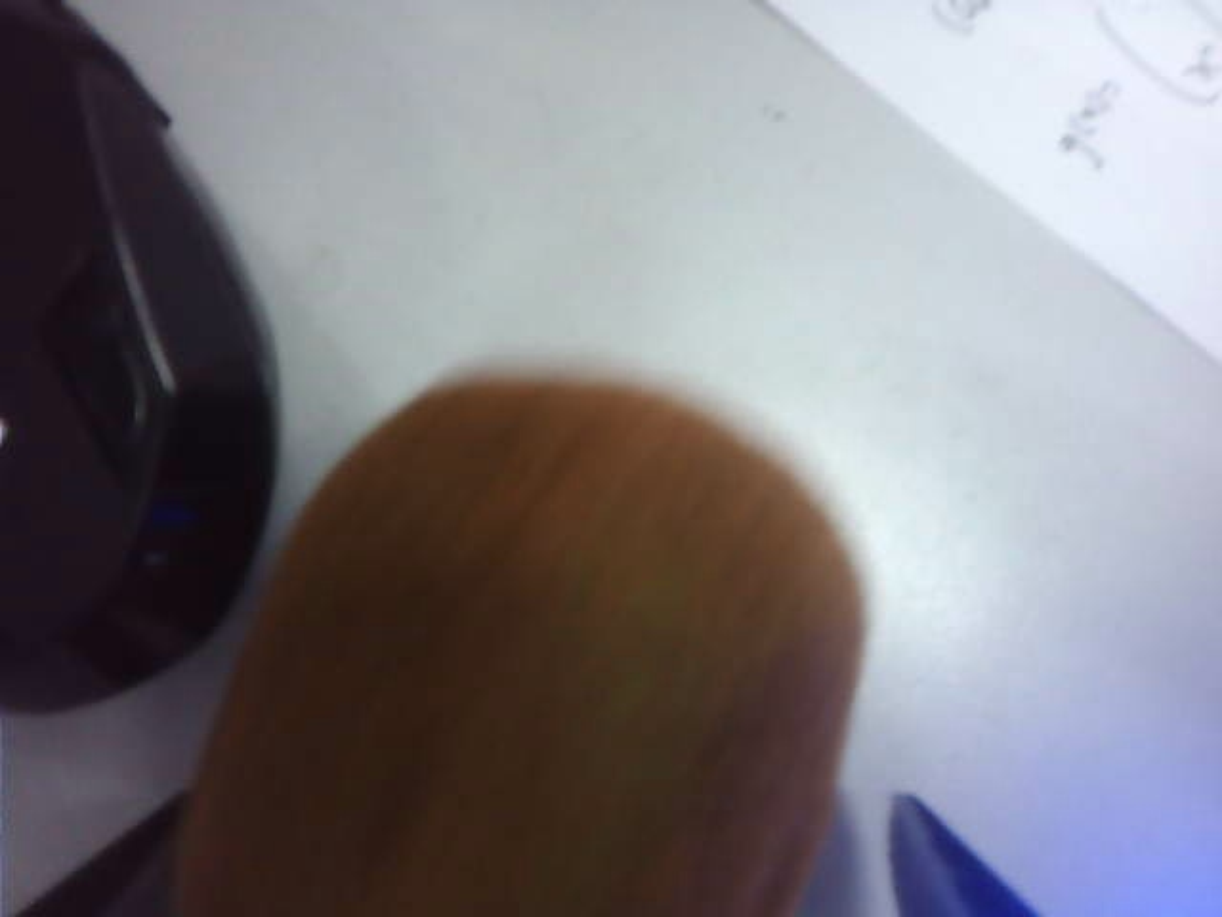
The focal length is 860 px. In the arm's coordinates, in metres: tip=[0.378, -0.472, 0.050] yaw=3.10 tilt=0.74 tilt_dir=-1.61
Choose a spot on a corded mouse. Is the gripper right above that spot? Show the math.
Corded mouse: pixel (138, 373)
Spot straight below the gripper: (551, 791)
Offset right in the picture ≈ -0.032 m
Offset up in the picture ≈ 0.038 m
Picture right, in the arm's axes = (cos(yaw), sin(yaw)) = (cos(3.10), sin(3.10)) = (-0.999, 0.042)
Picture up, in the arm's axes = (-sin(yaw), cos(yaw)) = (-0.042, -0.999)
Move = offset right × picture right + offset up × picture up = -0.032 × (-0.999, 0.042) + 0.038 × (-0.042, -0.999) = (0.030, -0.039) m
Goal = tip + move = (0.378, -0.472) + (0.030, -0.039) = (0.408, -0.511) m
Distance to move = √(0.030² + (-0.039)²) = 0.049 m
Lined up (within 0.02 m)? 0.049 ≥ 0.02, so no
